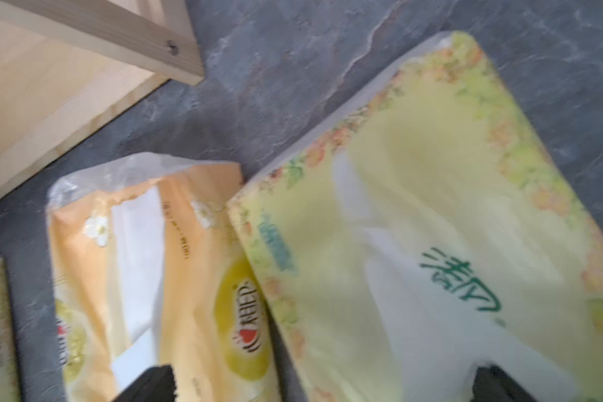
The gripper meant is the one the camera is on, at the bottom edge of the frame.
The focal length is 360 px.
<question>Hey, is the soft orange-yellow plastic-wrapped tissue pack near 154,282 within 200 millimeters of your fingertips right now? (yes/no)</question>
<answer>yes</answer>
